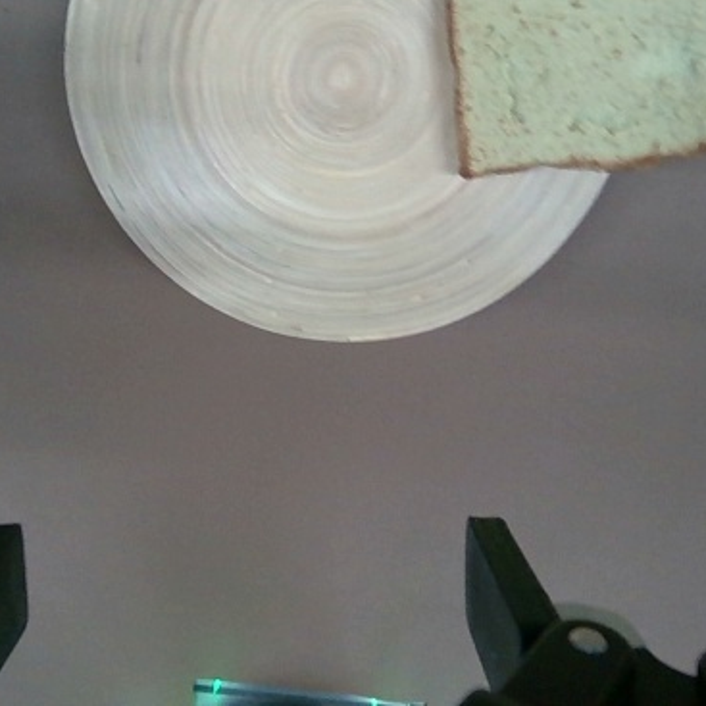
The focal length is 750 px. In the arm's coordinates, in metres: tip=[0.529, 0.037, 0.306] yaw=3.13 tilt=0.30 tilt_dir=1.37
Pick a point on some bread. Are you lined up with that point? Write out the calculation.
Bread: at (605, 56)
Where the gripper would land: (307, 164)
Gap right in the picture ≈ 0.151 m
Gap up in the picture ≈ 0.067 m
Picture right, in the arm's axes = (cos(yaw), sin(yaw)) = (cos(3.13), sin(3.13)) = (-1.000, 0.012)
Picture up, in the arm's axes = (-sin(yaw), cos(yaw)) = (-0.012, -1.000)
Move = gap right × picture right + gap up × picture up = 0.151 × (-1.000, 0.012) + 0.067 × (-0.012, -1.000) = (-0.152, -0.065) m
Goal = tip + move = (0.529, 0.037) + (-0.152, -0.065) = (0.377, -0.028) m
Length of the move = √((-0.152)² + (-0.065)²) = 0.165 m
Lined up (within 0.02 m)? 0.165 ≥ 0.02, so no
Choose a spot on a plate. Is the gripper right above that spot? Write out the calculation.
Plate: at (258, 70)
Where the gripper would land: (307, 164)
Gap right in the picture ≈ -0.028 m
Gap up in the picture ≈ 0.056 m
Picture right, in the arm's axes = (cos(yaw), sin(yaw)) = (cos(3.13), sin(3.13)) = (-1.000, 0.012)
Picture up, in the arm's axes = (-sin(yaw), cos(yaw)) = (-0.012, -1.000)
Move = gap right × picture right + gap up × picture up = -0.028 × (-1.000, 0.012) + 0.056 × (-0.012, -1.000) = (0.027, -0.056) m
Goal = tip + move = (0.529, 0.037) + (0.027, -0.056) = (0.556, -0.019) m
Length of the move = √(0.027² + (-0.056)²) = 0.062 m
Lined up (within 0.02 m)? 0.062 ≥ 0.02, so no
